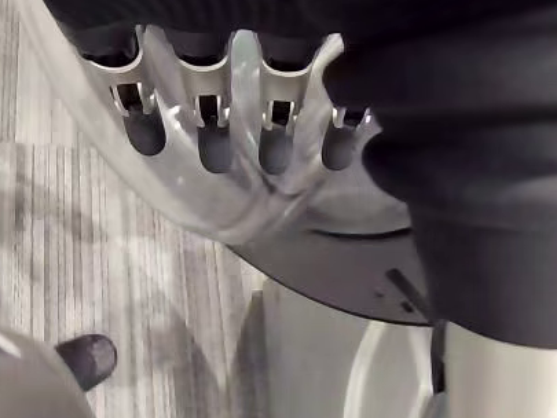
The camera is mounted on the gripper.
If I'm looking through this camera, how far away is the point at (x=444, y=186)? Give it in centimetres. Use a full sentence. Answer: The range from the camera to the point at (x=444, y=186) is 6.5cm.
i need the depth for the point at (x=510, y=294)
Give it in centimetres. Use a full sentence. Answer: In this image, the depth of the point at (x=510, y=294) is roughly 7.7cm.
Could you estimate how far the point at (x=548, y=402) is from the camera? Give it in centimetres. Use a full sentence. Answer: In camera coordinates, the point at (x=548, y=402) has a depth of 9.6cm.
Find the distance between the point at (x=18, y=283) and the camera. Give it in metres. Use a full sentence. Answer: The distance between the lens and the point at (x=18, y=283) is 0.542m.
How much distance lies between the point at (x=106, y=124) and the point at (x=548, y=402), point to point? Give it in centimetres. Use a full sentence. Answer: The point at (x=548, y=402) lies at a distance from the point at (x=106, y=124) of about 22.1cm.
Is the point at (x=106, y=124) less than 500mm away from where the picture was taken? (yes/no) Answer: yes
